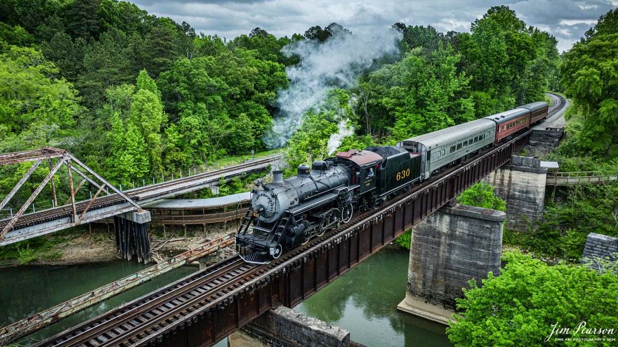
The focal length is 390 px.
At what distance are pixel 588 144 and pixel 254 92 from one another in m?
39.1

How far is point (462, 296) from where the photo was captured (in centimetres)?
2638

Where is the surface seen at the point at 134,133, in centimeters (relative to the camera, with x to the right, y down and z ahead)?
(-1603, -368, 3543)

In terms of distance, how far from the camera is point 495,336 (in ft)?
43.8

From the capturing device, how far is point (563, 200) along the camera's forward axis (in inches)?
1477

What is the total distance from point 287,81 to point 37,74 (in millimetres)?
30612

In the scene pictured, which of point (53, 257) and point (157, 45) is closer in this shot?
point (53, 257)

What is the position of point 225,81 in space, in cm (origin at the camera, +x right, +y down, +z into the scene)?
(-1100, -1220, 5091)

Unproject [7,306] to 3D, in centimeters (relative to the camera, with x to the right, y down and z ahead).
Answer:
(-2082, 916, 2671)

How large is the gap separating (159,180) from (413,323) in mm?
26412

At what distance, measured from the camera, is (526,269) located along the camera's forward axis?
1485 cm

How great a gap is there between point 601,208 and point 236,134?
1512 inches

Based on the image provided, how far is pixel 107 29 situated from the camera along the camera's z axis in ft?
205

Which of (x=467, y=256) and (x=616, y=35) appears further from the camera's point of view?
(x=616, y=35)

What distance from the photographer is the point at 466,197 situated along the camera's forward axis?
113ft

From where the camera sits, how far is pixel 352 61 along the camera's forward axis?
6326cm

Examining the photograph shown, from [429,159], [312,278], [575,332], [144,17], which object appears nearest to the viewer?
[575,332]

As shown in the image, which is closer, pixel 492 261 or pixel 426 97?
pixel 492 261

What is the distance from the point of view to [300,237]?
15165mm

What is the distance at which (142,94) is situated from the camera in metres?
37.3

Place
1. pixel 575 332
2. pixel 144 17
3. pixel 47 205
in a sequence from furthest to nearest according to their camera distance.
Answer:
pixel 144 17 > pixel 47 205 > pixel 575 332

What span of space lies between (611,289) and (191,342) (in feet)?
43.8

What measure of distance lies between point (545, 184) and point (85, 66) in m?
50.2
